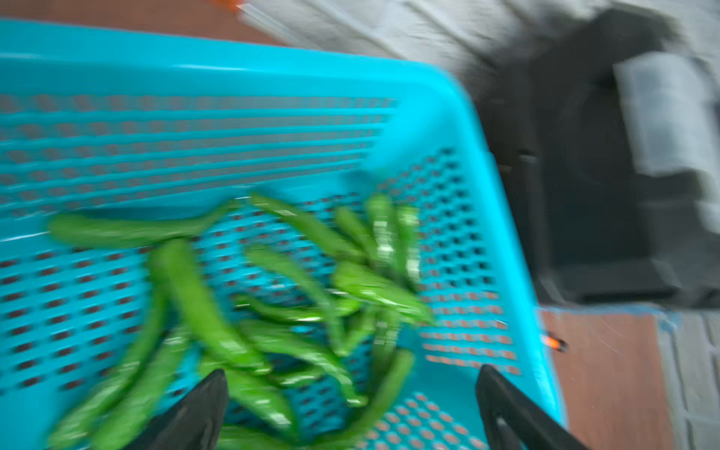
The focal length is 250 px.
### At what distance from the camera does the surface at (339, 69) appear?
The camera is 5.3 in from the surface at (339, 69).

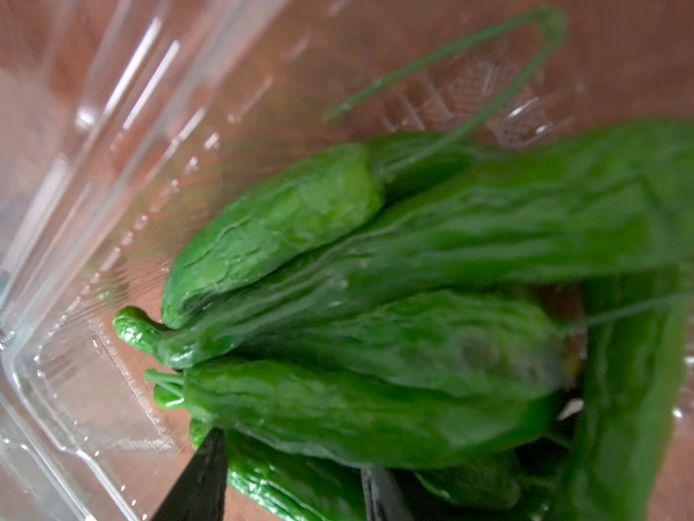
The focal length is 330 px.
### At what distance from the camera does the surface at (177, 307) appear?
The camera is 3.5 in from the surface at (177, 307).

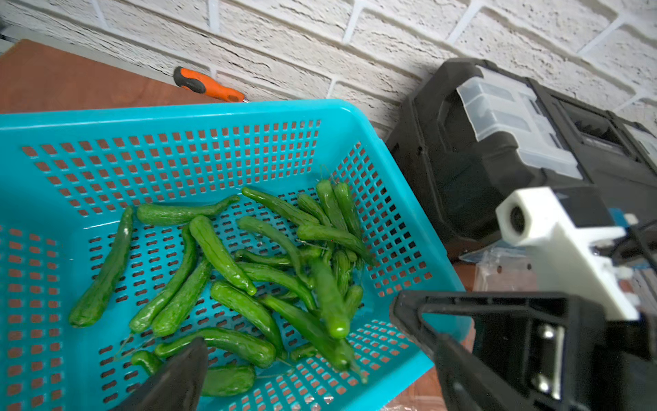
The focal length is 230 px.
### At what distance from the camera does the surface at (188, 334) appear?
The camera is 8.2 in from the surface at (188, 334).

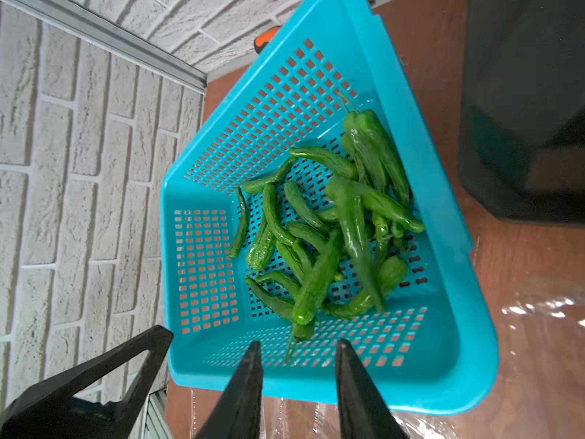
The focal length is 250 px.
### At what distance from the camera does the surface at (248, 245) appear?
The camera is 15.0 in from the surface at (248, 245).

